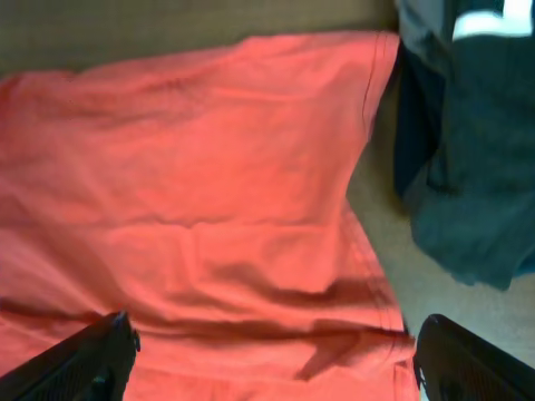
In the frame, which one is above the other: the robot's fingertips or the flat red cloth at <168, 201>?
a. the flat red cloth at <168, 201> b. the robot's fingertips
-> a. the flat red cloth at <168, 201>
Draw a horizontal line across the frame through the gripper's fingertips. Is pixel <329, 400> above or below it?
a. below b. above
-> a. below
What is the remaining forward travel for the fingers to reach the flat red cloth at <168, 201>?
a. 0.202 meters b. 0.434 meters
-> a. 0.202 meters
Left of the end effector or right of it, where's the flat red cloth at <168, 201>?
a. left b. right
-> a. left
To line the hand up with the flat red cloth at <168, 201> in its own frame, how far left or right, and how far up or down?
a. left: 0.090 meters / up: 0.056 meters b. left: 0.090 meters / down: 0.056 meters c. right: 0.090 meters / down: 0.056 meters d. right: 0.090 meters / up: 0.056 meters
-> b. left: 0.090 meters / down: 0.056 meters
